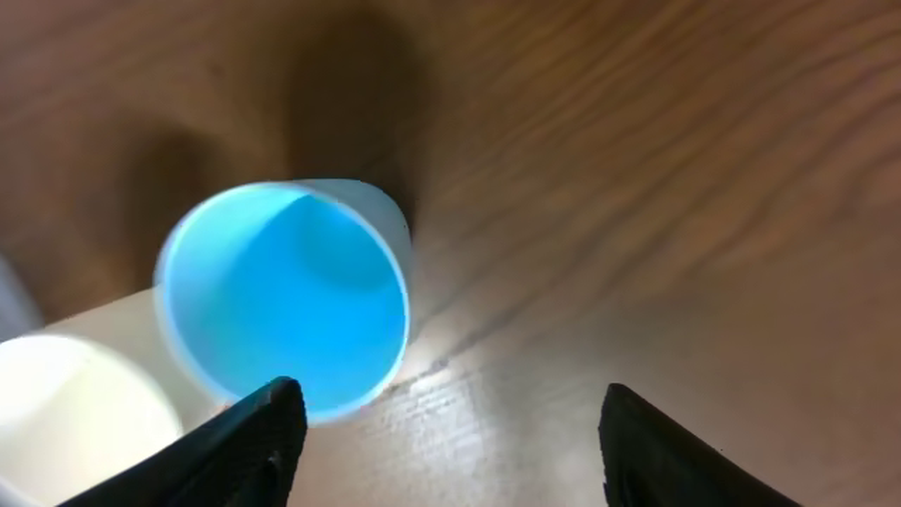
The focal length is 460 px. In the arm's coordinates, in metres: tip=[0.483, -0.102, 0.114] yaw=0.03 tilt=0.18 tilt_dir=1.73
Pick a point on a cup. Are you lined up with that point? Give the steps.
Cup: pixel (283, 266)
Spot straight below the gripper: (454, 260)
Offset right in the image ≈ -0.076 m
Offset up in the image ≈ -0.001 m
Image right, in the arm's axes = (cos(yaw), sin(yaw)) = (cos(0.03), sin(0.03)) = (1.000, 0.030)
Image up, in the arm's axes = (-sin(yaw), cos(yaw)) = (-0.030, 1.000)
Move = offset right × image right + offset up × image up = -0.076 × (1.000, 0.030) + (-0.001) × (-0.030, 1.000) = (-0.076, -0.003) m
Target = tip + move = (0.483, -0.102) + (-0.076, -0.003) = (0.407, -0.105) m
Distance to move = √((-0.076)² + (-0.003)²) = 0.076 m
Lined up (within 0.02 m)? 0.076 ≥ 0.02, so no
